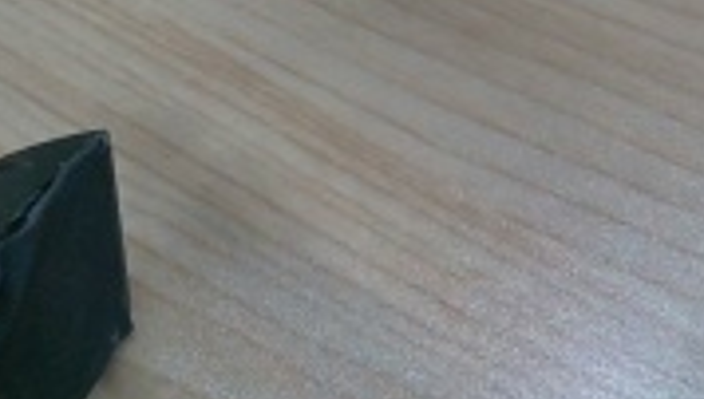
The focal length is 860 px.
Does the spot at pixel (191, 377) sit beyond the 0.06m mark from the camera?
Yep.

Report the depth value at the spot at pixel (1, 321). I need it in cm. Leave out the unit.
6.7

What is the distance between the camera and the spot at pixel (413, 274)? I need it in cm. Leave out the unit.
10.1

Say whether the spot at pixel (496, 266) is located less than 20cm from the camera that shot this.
Yep.

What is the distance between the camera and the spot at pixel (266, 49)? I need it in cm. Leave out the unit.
11.4

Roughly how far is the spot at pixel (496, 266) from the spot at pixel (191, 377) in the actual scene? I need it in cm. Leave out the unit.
3.6

